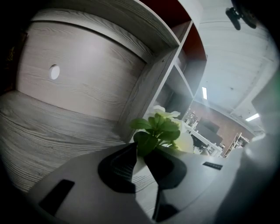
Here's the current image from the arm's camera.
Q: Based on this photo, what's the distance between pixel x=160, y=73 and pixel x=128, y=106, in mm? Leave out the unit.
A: 158
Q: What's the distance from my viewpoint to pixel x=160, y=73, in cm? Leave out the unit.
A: 15.8
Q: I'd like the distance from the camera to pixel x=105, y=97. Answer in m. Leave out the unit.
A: 0.220
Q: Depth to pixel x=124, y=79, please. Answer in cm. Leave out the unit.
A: 22.6
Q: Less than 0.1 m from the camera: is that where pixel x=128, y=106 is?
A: no
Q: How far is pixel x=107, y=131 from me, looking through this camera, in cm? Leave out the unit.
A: 19.8
